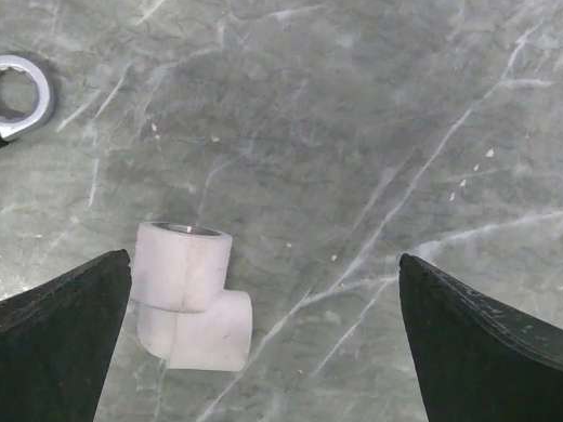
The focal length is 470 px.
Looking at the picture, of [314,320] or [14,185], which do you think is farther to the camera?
[314,320]

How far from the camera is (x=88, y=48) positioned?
0.639ft

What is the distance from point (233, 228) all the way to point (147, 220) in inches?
1.50

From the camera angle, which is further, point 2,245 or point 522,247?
point 522,247

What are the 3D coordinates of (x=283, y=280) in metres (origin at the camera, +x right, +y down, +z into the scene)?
(0.001, 0.033, 0.221)

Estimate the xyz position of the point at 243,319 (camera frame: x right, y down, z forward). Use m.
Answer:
(-0.015, 0.043, 0.187)

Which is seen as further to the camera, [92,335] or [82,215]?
[82,215]

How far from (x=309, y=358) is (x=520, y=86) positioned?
172 mm

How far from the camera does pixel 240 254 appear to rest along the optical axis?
21.6 centimetres

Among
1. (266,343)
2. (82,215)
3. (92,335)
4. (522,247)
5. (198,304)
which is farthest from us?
(522,247)

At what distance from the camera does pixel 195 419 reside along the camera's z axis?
0.720ft

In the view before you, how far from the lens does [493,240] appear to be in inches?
9.44

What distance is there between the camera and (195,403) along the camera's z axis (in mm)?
219

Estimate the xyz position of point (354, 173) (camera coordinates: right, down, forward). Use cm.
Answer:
(3.5, -1.8, 22.2)

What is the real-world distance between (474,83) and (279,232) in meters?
0.121

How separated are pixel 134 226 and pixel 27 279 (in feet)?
0.165

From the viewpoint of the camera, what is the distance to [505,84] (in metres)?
0.232

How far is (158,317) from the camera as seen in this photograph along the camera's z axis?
0.588ft

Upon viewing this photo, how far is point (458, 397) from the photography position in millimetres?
99

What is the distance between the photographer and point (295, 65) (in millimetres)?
212

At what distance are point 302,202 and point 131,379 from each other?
4.42 inches

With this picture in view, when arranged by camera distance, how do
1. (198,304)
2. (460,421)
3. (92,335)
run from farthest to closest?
(198,304) → (92,335) → (460,421)

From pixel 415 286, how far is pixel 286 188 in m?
0.098
